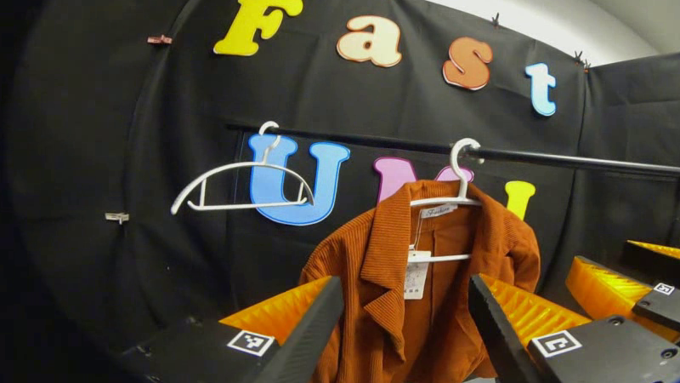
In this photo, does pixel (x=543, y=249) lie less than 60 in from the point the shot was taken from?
yes

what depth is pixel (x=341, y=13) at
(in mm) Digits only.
821

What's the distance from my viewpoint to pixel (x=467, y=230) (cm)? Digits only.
36.7

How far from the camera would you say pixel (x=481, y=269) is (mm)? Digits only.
345

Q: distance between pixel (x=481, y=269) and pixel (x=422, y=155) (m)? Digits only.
0.588

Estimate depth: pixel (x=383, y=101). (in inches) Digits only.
33.7

